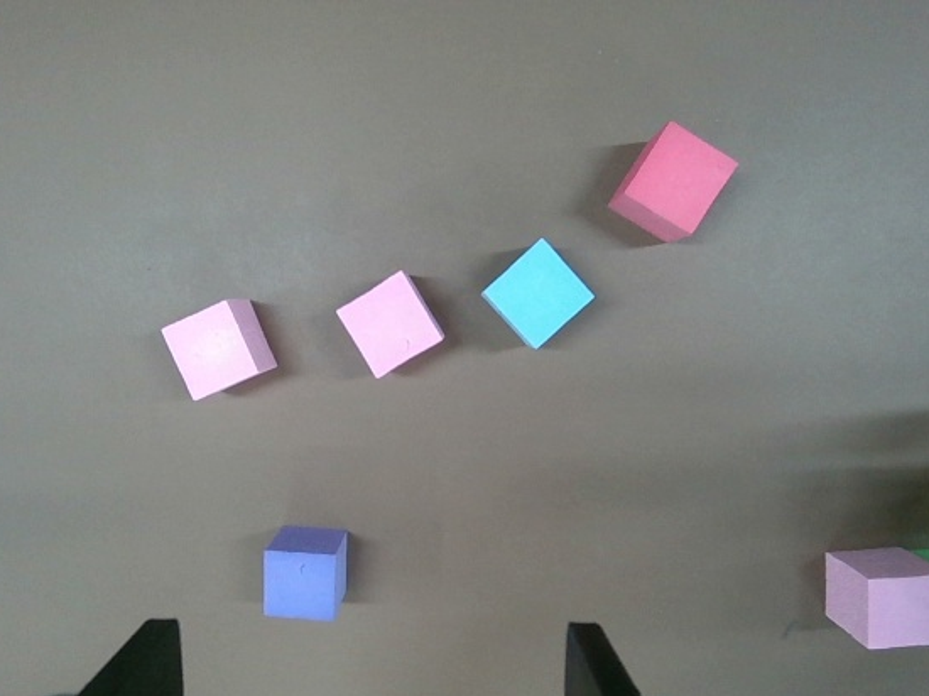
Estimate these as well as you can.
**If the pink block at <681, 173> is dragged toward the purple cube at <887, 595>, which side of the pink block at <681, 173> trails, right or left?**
Left.

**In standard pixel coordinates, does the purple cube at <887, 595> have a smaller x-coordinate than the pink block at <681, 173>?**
No.

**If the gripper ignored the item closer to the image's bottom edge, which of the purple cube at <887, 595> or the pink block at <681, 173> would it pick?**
The pink block.

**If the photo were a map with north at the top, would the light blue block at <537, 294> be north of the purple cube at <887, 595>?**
Yes.

